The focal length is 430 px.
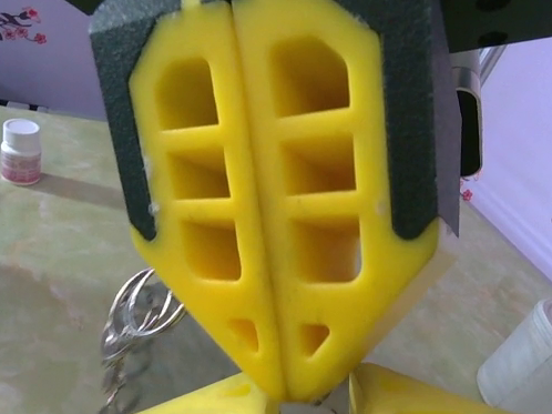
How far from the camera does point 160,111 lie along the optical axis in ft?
0.21

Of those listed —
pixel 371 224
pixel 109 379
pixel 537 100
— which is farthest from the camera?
pixel 537 100

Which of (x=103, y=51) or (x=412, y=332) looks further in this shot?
(x=412, y=332)

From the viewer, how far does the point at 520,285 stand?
1.784 feet

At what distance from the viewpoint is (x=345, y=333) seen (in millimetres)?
60

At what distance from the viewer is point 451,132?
0.07 metres

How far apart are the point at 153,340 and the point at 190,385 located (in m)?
0.04

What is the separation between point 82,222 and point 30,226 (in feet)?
0.13

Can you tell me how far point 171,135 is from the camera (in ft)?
0.21

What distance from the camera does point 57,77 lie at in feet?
1.85

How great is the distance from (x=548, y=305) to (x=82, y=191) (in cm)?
42.1

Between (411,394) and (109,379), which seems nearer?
(411,394)

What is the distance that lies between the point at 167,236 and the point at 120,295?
270 millimetres

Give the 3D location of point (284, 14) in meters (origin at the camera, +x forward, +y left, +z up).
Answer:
(0.053, -0.001, 0.024)

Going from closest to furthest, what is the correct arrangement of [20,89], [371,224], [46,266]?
[371,224], [46,266], [20,89]

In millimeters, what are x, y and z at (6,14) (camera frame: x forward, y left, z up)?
(510, 304, 216)

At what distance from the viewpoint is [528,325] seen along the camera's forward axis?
1.105ft

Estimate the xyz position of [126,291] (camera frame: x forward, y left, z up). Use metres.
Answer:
(0.320, 0.108, -0.061)

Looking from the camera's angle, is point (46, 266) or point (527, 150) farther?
point (527, 150)

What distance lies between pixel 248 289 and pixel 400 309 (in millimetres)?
23

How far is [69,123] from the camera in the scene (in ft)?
1.62

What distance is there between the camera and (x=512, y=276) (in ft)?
1.83

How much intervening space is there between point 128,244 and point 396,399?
0.33 meters
